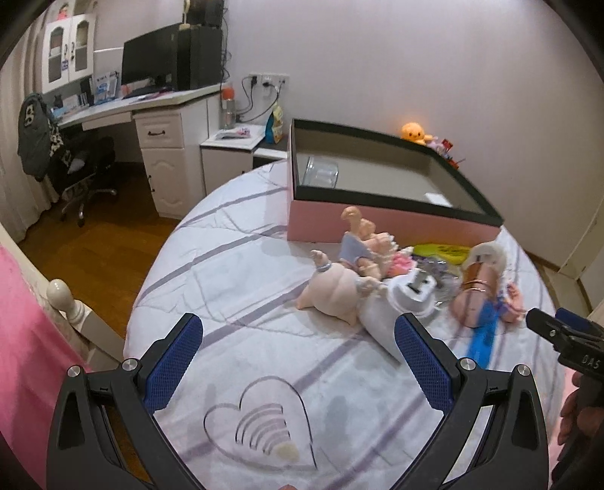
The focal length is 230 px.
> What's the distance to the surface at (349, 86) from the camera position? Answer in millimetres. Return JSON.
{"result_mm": 1059}
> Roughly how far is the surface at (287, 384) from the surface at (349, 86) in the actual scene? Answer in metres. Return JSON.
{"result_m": 1.399}
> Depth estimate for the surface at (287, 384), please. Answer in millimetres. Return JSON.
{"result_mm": 126}
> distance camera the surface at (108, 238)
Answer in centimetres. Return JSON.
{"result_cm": 109.4}
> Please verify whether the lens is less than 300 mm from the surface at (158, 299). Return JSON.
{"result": true}
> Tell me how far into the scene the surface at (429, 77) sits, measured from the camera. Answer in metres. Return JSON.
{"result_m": 0.897}
